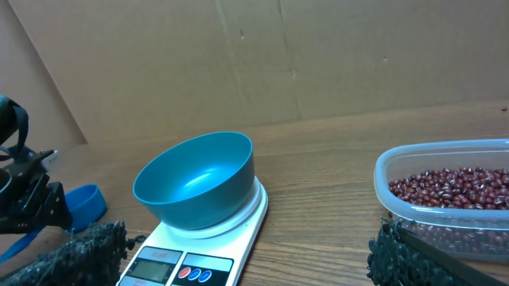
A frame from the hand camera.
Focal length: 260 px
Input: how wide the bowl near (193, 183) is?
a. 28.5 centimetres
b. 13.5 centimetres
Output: b.
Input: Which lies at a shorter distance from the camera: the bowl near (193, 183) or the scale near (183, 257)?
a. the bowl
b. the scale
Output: b.
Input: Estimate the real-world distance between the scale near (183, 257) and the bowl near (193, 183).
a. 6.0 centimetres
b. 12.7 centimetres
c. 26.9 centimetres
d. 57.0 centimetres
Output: b.
